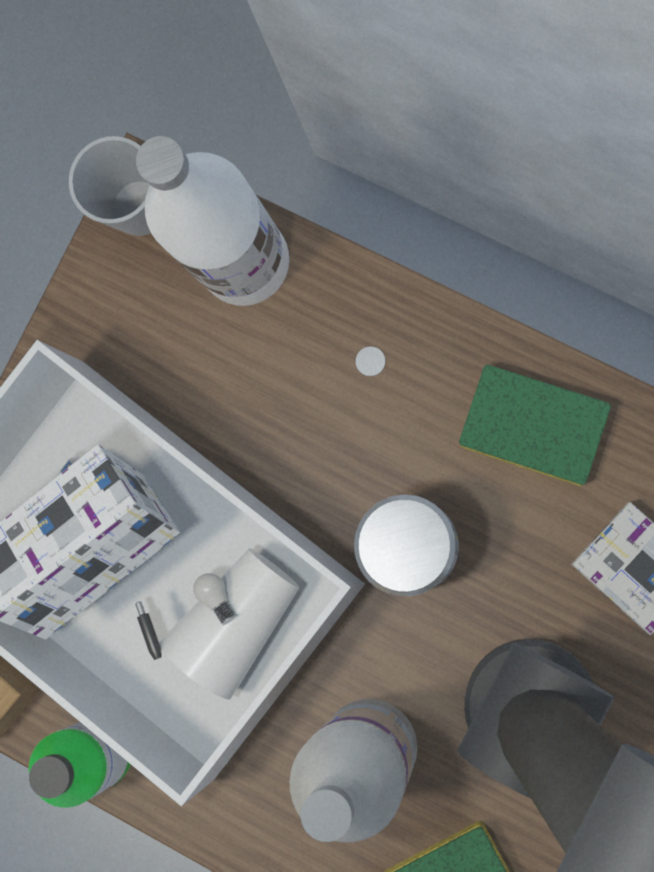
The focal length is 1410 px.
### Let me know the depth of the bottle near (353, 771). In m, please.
About 0.897 meters

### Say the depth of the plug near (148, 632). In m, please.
About 1.088 meters

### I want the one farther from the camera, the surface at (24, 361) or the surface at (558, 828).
The surface at (24, 361)

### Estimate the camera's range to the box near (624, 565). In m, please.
About 1.088 meters

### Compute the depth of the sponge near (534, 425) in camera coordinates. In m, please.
About 1.106 meters

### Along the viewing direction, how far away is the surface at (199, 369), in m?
About 1.169 meters

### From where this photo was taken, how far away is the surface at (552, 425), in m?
About 1.105 meters

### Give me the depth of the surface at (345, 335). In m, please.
About 1.157 meters

